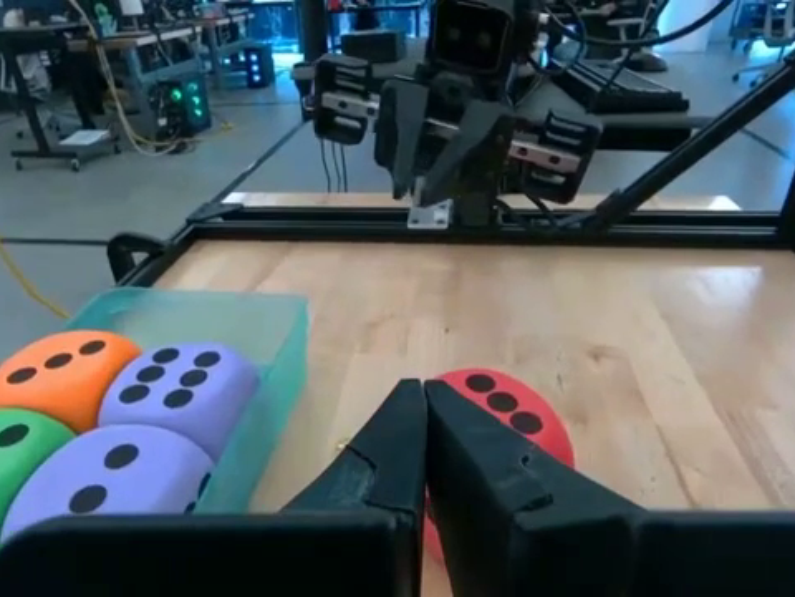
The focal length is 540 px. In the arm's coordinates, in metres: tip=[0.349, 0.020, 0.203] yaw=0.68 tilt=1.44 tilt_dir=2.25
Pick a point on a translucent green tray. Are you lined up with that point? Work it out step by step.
Translucent green tray: pixel (259, 322)
Where the gripper would land if it went straight down: below the picture
Error right in the picture ≈ -0.110 m
Error up in the picture ≈ 0.298 m
Picture right, in the arm's axes = (cos(yaw), sin(yaw)) = (cos(0.68), sin(0.68)) = (0.778, 0.629)
Picture up, in the arm's axes = (-sin(yaw), cos(yaw)) = (-0.629, 0.778)
Move = error right × picture right + error up × picture up = -0.110 × (0.778, 0.629) + 0.298 × (-0.629, 0.778) = (-0.273, 0.163) m
Goal = tip + move = (0.349, 0.020) + (-0.273, 0.163) = (0.076, 0.183) m
Length of the move = √((-0.273)² + 0.163²) = 0.318 m
Lined up (within 0.02 m)? 0.318 ≥ 0.02, so no
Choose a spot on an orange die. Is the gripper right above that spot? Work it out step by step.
Orange die: pixel (53, 380)
Where the gripper would land if it went straight down: below the picture
Error right in the picture ≈ -0.211 m
Error up in the picture ≈ 0.180 m
Picture right, in the arm's axes = (cos(yaw), sin(yaw)) = (cos(0.68), sin(0.68)) = (0.778, 0.629)
Picture up, in the arm's axes = (-sin(yaw), cos(yaw)) = (-0.629, 0.778)
Move = error right × picture right + error up × picture up = -0.211 × (0.778, 0.629) + 0.180 × (-0.629, 0.778) = (-0.277, 0.007) m
Goal = tip + move = (0.349, 0.020) + (-0.277, 0.007) = (0.072, 0.027) m
Length of the move = √((-0.277)² + 0.007²) = 0.277 m
Lined up (within 0.02 m)? 0.277 ≥ 0.02, so no
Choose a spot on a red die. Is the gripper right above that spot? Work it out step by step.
Red die: pixel (491, 388)
Where the gripper would land if it went straight down: below the picture
Error right in the picture ≈ 0.052 m
Error up in the picture ≈ 0.158 m
Picture right, in the arm's axes = (cos(yaw), sin(yaw)) = (cos(0.68), sin(0.68)) = (0.778, 0.629)
Picture up, in the arm's axes = (-sin(yaw), cos(yaw)) = (-0.629, 0.778)
Move = error right × picture right + error up × picture up = 0.052 × (0.778, 0.629) + 0.158 × (-0.629, 0.778) = (-0.059, 0.156) m
Goal = tip + move = (0.349, 0.020) + (-0.059, 0.156) = (0.290, 0.176) m
Length of the move = √((-0.059)² + 0.156²) = 0.167 m
Lined up (within 0.02 m)? 0.167 ≥ 0.02, so no
